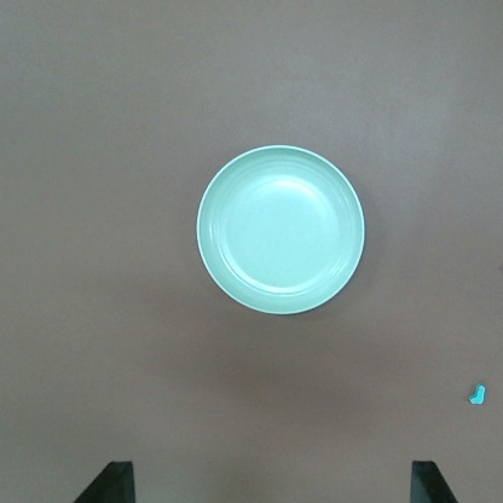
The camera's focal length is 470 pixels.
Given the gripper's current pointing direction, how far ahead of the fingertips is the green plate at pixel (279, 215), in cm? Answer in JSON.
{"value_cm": 41.4}

